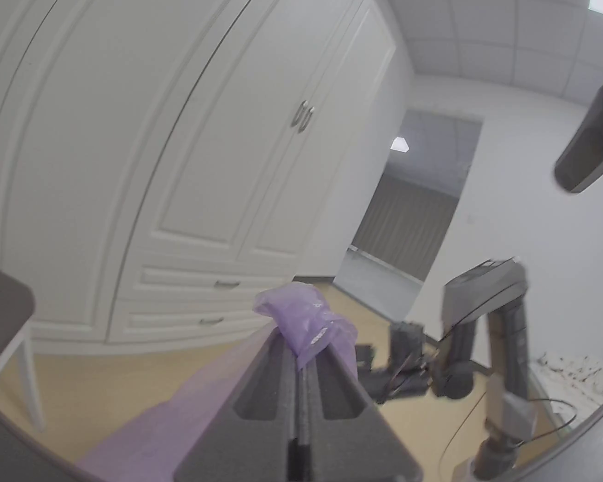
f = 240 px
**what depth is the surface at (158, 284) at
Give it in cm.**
Roughly 69.5 centimetres.

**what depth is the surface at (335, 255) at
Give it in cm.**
Roughly 270.6 centimetres.

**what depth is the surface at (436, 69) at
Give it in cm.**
Roughly 214.8 centimetres.

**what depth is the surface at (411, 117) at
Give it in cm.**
Roughly 345.1 centimetres.

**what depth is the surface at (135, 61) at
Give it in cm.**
Roughly 37.3 centimetres.

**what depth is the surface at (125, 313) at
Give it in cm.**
Roughly 64.5 centimetres.

